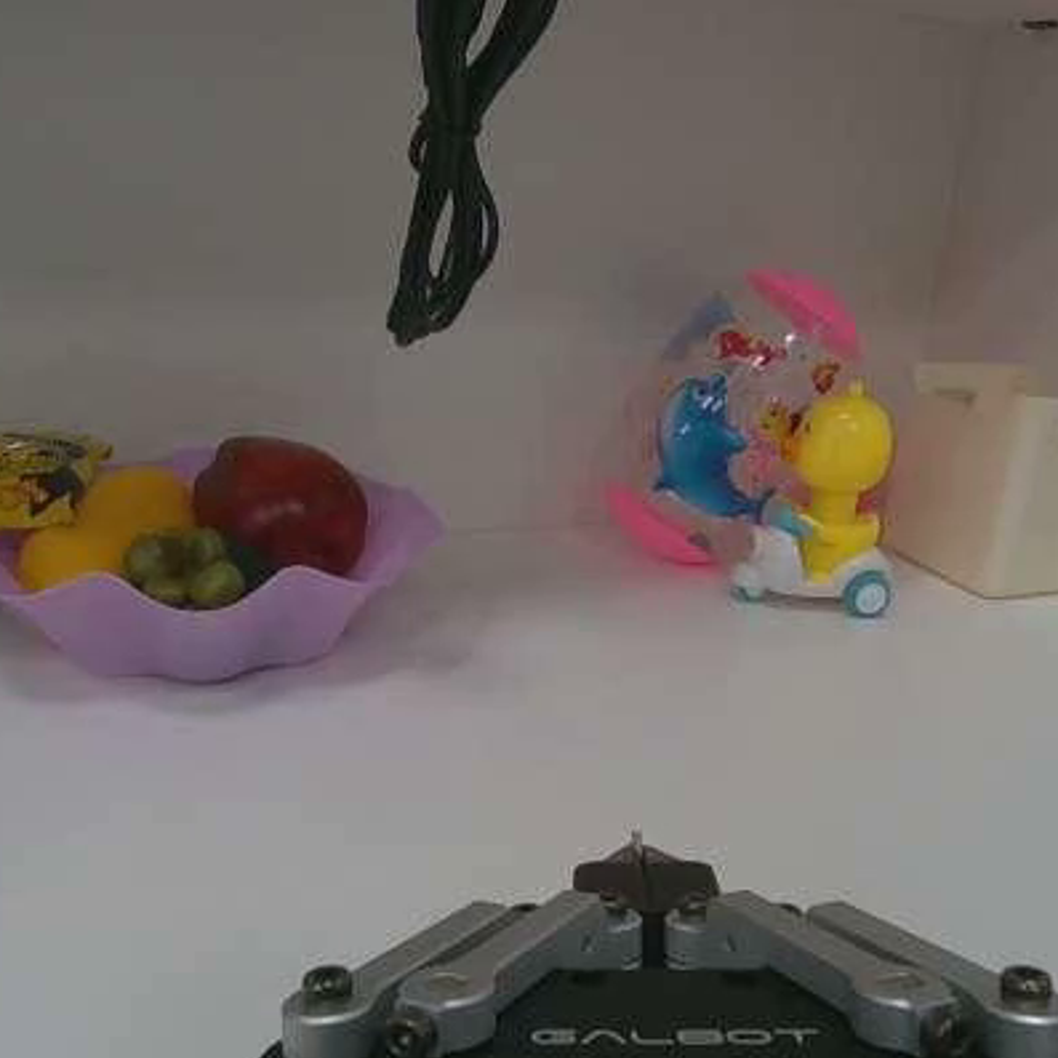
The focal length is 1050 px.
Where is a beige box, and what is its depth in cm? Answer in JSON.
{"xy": [1032, 481], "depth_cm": 59.9}
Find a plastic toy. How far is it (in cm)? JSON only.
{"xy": [838, 465], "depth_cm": 55.2}
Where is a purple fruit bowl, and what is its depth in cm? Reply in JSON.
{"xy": [190, 640], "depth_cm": 41.0}
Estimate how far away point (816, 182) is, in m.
0.680
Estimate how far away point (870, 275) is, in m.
0.727
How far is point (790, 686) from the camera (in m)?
0.493
